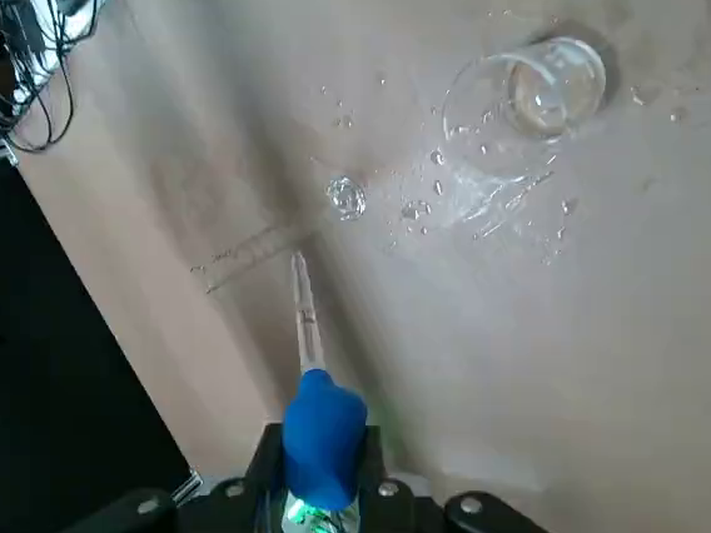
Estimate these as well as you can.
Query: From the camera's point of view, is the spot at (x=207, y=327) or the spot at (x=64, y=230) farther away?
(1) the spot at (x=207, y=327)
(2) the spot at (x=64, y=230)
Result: (2) the spot at (x=64, y=230)
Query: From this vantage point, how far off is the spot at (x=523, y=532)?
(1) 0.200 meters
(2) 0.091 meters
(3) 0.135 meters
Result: (2) 0.091 meters
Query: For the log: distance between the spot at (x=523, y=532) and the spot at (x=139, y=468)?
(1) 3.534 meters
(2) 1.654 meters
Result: (2) 1.654 meters
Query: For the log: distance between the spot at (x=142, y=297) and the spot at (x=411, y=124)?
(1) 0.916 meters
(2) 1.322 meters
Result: (1) 0.916 meters
